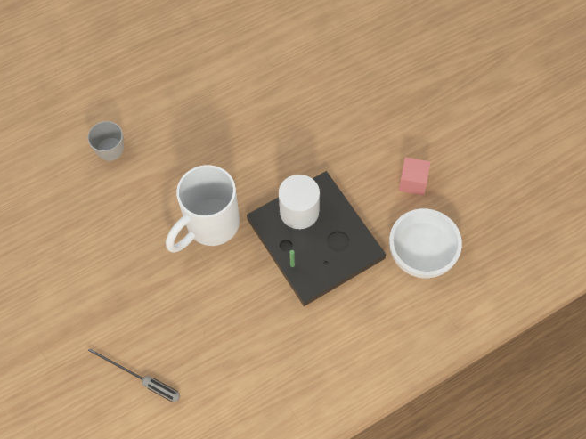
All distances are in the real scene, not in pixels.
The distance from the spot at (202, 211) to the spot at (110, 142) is 0.167m.
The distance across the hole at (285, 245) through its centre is 0.017m.
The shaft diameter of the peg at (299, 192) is 0.051m.
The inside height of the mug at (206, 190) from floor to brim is 0.086m.
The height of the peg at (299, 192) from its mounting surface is 0.053m.
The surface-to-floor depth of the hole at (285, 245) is 0.008m.
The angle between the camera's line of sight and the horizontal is 65 deg.
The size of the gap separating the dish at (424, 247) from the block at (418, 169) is 0.033m.
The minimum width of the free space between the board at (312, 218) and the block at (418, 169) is 0.069m.
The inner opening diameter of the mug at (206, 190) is 0.066m.
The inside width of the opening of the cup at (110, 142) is 0.044m.
